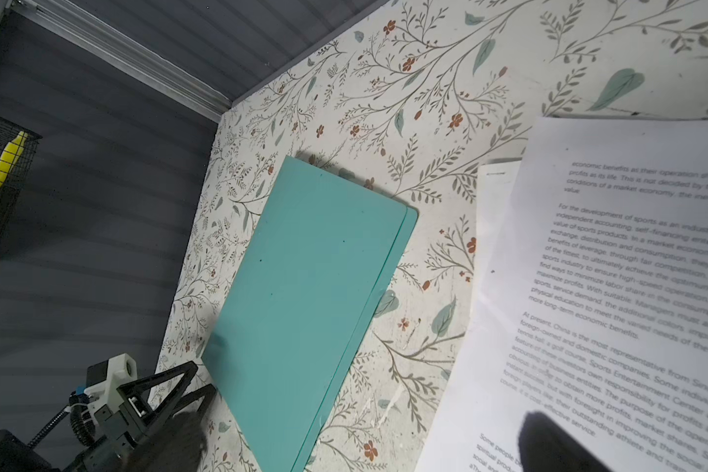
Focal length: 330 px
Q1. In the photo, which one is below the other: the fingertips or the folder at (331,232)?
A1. the fingertips

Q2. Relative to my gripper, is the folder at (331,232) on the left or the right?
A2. left

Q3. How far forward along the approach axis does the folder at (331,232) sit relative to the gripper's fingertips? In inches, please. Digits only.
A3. 10.9

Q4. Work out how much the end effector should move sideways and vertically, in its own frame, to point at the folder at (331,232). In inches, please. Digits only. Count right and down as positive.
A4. -1.2, 2.8

